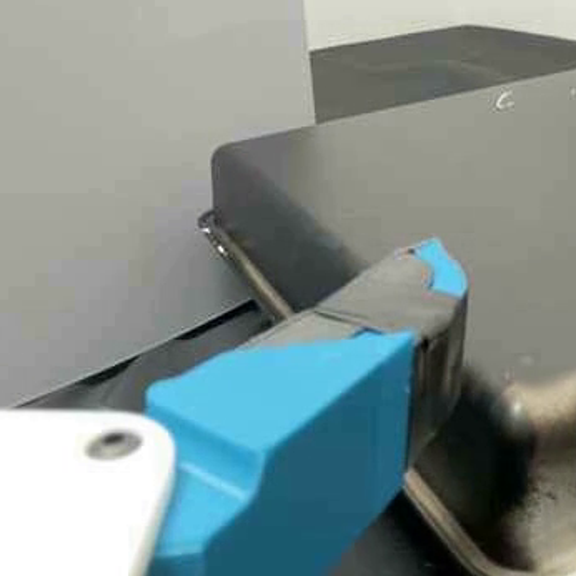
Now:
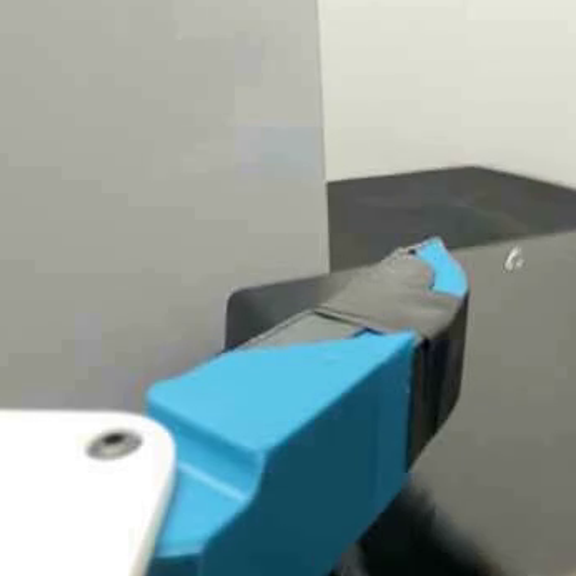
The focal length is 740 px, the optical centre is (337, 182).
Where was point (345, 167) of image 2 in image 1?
[332, 34]
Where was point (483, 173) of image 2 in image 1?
[476, 32]
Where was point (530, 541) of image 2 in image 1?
[520, 351]
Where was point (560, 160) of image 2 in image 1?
[553, 12]
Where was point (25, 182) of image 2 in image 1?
out of view
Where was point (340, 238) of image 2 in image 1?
[330, 105]
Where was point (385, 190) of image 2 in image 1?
[375, 55]
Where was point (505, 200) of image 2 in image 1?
[497, 57]
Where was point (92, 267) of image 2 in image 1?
[67, 129]
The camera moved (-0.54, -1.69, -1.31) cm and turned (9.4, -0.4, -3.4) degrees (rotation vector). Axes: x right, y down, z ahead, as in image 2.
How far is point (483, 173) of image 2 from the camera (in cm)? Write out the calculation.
Match in image 1: (476, 32)
Lens distortion: small
Without the rotation = (476, 32) rotated by (-9.4, 0.4, 3.4) degrees = (484, 164)
Disparity in y = 164 - 173 = -9 px, too small to triangulate
Depth ≈ 139.1 cm
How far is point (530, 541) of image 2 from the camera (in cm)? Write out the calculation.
Match in image 1: (520, 351)
Lens distortion: too large to triangulate
Depth ≈ 20.7 cm
